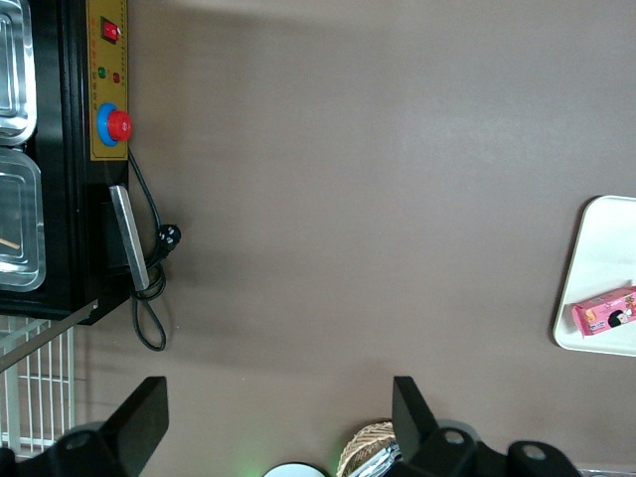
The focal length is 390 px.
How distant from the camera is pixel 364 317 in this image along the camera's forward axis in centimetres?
63.8

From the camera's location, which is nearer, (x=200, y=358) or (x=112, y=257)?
(x=112, y=257)

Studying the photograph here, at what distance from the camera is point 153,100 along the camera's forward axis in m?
0.568

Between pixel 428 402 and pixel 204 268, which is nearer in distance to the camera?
pixel 204 268

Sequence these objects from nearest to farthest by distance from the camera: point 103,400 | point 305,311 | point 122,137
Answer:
point 122,137
point 305,311
point 103,400

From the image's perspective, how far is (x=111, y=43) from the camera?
499 millimetres

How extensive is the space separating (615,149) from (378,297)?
16.40 inches

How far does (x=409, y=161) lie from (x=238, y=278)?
328 mm

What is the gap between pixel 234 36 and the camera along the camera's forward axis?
0.550 m

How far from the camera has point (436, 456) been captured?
8.7cm

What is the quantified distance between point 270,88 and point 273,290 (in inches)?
12.25

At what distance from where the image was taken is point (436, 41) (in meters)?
0.542

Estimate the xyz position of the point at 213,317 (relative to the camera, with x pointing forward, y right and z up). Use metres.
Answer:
(0.647, -0.181, -0.124)

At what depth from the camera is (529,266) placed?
612 mm

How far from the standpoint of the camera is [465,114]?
563mm

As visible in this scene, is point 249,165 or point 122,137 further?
point 249,165

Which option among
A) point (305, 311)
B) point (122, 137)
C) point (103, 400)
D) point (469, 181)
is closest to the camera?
point (122, 137)

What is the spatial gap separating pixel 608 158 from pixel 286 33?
50.9cm

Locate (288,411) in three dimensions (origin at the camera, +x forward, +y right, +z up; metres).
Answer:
(0.680, -0.057, -0.298)

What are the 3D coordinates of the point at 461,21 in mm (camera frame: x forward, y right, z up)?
(536, 197, 312)

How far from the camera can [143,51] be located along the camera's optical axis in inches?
21.77

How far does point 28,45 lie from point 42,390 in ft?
1.875

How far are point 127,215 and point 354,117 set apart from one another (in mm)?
343
